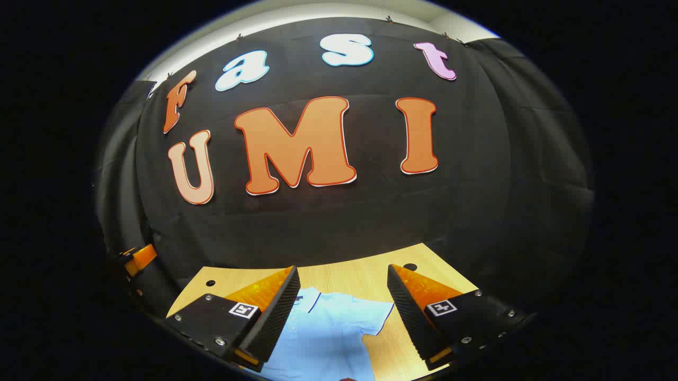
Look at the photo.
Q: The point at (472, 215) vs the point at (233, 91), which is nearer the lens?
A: In the comparison between the point at (472, 215) and the point at (233, 91), the closer to the camera is the point at (233, 91).
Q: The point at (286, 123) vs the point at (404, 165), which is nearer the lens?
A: In the comparison between the point at (286, 123) and the point at (404, 165), the closer to the camera is the point at (286, 123).
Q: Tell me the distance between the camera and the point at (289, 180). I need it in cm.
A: The distance between the lens and the point at (289, 180) is 49.2 cm.
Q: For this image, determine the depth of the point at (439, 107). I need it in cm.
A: In camera coordinates, the point at (439, 107) has a depth of 45.9 cm.
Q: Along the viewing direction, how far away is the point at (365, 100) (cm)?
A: By my estimate, the point at (365, 100) is 43.3 cm from the camera.
